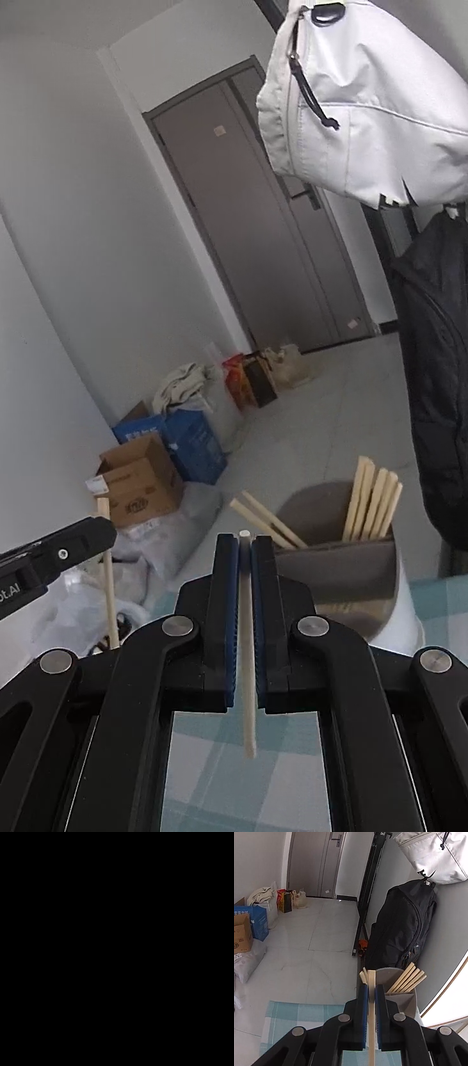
Query: Nearer to camera: the black backpack near 401,923, or the checked cloth near 291,1019?
Result: the checked cloth
Query: The white bag near 440,844 vs the spot at 425,939, which is nearer the lens?
Result: the white bag near 440,844
Query: Find the depth of the spot at 369,926. Roughly is fine.
Result: 140cm
Query: The spot at 303,931 and the spot at 421,852: which of them is farther from the lens?
Result: the spot at 303,931
Query: What's the distance between the checked cloth near 291,1019 and the white bag near 440,844? Roughly is fine.
Result: 56cm
Query: What distance separates the spot at 397,984 from the black backpack near 401,923? Roughly is fine.
Result: 23cm
Query: If you measured from the camera, would the spot at 345,1030 or the spot at 397,984 be closer?
Result: the spot at 345,1030
Query: Quick check: how far is the spot at 421,852 from the spot at 369,926? Roughly is fine.
Result: 111cm
